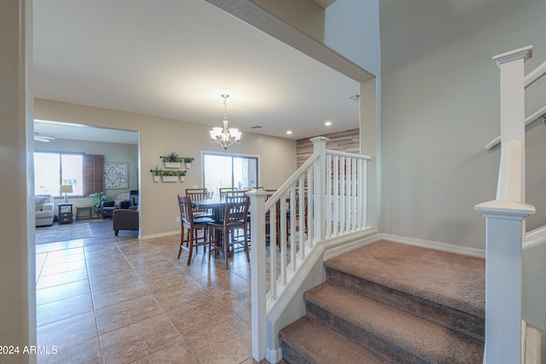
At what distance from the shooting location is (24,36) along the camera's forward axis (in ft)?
2.38

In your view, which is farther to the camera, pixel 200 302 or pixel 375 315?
pixel 200 302

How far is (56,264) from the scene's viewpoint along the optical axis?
11.0ft

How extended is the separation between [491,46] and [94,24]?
360 cm

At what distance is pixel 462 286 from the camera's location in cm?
146

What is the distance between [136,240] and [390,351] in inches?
194

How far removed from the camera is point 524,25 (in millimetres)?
1816

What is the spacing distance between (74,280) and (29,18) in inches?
125

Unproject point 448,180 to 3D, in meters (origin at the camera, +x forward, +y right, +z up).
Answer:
(2.19, 1.74, 0.01)

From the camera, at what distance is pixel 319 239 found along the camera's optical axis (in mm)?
1941

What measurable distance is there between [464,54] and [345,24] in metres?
1.15

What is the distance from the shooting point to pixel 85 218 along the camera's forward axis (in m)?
7.51

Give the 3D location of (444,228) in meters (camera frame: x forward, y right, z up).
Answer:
(2.22, 1.72, -0.46)

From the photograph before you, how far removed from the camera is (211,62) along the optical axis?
2737 millimetres

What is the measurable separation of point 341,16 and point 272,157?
5.44 metres

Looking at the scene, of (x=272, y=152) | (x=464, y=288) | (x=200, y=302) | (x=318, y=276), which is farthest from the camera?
(x=272, y=152)

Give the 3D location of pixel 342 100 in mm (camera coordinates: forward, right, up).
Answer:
(4149, 1310, 1537)

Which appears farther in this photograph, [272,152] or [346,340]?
[272,152]

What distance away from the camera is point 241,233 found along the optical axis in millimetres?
5565

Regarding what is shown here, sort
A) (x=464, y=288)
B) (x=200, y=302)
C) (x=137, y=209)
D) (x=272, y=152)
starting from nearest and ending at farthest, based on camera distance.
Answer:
(x=464, y=288) < (x=200, y=302) < (x=137, y=209) < (x=272, y=152)

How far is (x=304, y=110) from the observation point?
4.75m

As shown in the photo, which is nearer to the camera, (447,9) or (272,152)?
(447,9)

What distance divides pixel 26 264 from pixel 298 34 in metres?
2.00
